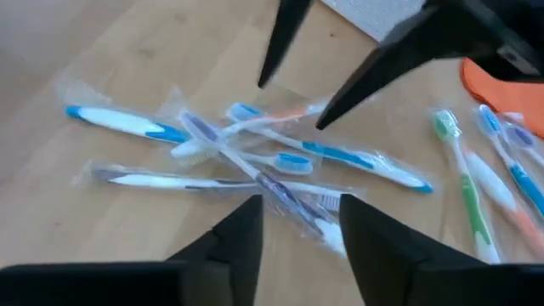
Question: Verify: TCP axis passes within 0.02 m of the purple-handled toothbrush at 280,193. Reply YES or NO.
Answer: NO

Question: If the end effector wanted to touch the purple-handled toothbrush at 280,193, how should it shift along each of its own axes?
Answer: 0.005 m left, then 0.042 m down, then 0.089 m forward

